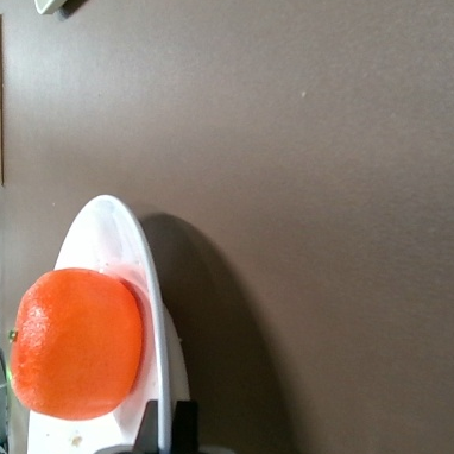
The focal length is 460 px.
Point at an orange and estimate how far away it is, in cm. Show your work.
Pixel: (76, 338)
Edge pixels: (64, 418), (89, 270)
Apparent span = √((89 − 64)² + (418 − 270)²) = 150 px
Actual span ≈ 6.5 cm
Distance = focal length × actual span / apparent span = 460 × 6.5 / 150 = 19.9 cm
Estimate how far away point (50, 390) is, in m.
0.188
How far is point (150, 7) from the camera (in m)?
0.218
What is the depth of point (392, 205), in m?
0.109
